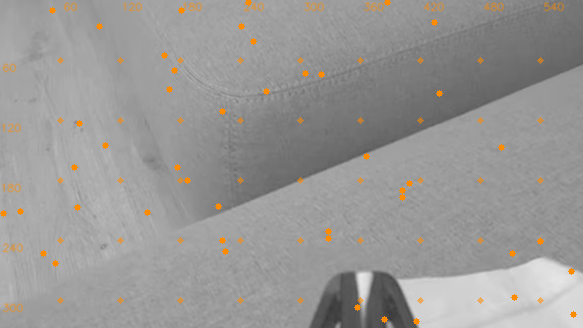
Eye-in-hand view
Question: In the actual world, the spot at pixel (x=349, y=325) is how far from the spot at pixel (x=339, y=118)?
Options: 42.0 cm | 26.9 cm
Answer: 42.0 cm

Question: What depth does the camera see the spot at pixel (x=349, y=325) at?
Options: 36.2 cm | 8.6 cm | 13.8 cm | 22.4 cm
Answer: 8.6 cm

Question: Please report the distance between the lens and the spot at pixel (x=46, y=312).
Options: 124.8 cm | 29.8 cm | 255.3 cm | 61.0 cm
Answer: 29.8 cm

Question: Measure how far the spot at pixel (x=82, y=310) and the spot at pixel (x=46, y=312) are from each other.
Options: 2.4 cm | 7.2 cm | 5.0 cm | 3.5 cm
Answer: 2.4 cm

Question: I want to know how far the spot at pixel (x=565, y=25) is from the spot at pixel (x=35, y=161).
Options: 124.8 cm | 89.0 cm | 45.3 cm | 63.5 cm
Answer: 89.0 cm

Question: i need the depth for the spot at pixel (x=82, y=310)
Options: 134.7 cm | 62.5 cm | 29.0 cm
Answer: 29.0 cm

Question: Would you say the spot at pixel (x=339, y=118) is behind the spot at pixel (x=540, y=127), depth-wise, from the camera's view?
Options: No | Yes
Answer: Yes

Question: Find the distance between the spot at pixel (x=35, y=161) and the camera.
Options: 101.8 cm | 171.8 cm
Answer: 101.8 cm

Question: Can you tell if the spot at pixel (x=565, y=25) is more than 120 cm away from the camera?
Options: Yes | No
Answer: No

